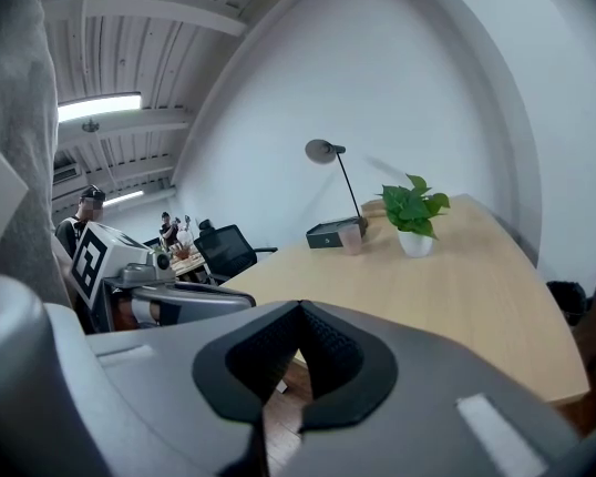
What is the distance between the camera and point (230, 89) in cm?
136.4

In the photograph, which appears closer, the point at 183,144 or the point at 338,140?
the point at 338,140

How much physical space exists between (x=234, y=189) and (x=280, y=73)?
1390 millimetres

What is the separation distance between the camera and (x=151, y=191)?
12.324ft

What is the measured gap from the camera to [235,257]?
1.54 metres

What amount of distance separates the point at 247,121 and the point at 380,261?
1.73 metres

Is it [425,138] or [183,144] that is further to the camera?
[183,144]

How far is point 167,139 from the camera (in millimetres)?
2488

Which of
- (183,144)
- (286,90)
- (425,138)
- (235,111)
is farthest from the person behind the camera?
(183,144)

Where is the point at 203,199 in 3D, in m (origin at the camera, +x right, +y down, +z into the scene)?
(-1.726, -0.689, 2.758)

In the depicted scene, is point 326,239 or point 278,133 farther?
point 278,133

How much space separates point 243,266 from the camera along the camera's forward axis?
1.56 m

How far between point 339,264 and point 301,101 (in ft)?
3.94

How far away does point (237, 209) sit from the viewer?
2.10 meters

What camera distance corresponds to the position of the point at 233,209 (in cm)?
217.9

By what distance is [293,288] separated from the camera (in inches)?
19.96

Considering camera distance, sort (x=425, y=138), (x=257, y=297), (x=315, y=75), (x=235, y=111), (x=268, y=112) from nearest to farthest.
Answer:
(x=257, y=297) < (x=425, y=138) < (x=315, y=75) < (x=268, y=112) < (x=235, y=111)

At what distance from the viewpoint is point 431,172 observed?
729 mm

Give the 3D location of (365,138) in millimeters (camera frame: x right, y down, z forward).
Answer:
(416, -615, 884)

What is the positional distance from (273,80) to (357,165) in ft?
3.45

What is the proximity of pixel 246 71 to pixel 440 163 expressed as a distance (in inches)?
73.10

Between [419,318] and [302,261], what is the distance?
1.612 ft

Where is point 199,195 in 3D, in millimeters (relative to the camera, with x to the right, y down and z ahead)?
(-1832, -767, 2802)
